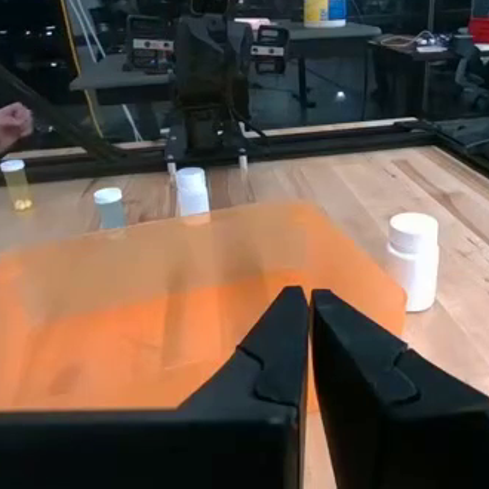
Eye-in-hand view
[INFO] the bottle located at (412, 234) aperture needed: 4 cm
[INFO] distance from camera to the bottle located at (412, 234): 35 cm
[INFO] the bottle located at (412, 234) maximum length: 8 cm
